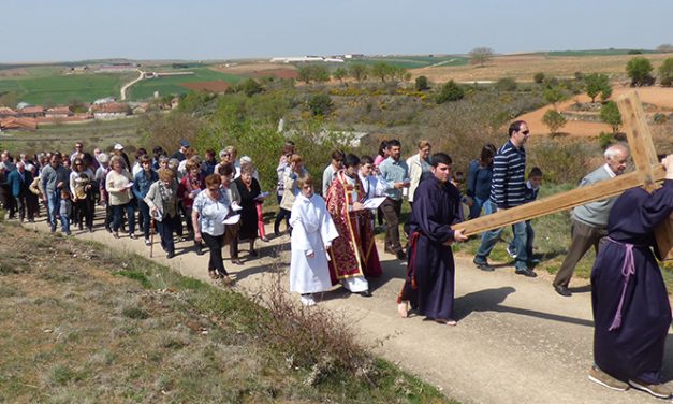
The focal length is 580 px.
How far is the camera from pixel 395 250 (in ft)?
31.4

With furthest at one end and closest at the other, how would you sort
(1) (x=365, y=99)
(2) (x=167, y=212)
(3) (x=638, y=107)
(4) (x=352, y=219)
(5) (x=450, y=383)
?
(1) (x=365, y=99), (2) (x=167, y=212), (4) (x=352, y=219), (5) (x=450, y=383), (3) (x=638, y=107)

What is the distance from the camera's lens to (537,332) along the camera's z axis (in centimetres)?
648

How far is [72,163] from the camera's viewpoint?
1233 cm

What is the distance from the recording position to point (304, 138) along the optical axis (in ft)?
51.3

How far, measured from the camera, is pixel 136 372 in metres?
5.36

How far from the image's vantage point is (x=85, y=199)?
12.3m

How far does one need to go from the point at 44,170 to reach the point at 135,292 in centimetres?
640

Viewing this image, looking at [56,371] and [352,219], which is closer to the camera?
[56,371]

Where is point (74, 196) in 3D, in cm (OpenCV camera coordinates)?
(-549, -12, 1209)

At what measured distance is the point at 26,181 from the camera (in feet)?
46.6

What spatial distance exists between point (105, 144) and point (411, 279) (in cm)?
4142

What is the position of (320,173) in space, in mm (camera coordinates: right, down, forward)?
(-432, -764, 15492)

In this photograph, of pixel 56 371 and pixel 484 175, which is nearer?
pixel 56 371

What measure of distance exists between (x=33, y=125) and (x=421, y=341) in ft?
219

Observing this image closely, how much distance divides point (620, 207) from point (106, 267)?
25.1 ft

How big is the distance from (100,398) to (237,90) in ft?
202

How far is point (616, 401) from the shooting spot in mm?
5094

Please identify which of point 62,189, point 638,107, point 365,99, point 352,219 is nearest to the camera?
point 638,107

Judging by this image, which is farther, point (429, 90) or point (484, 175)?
point (429, 90)

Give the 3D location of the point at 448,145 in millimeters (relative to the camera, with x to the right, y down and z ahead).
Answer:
(3475, -1754, 17953)

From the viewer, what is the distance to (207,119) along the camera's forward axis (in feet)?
84.2

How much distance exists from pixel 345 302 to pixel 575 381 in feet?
10.4
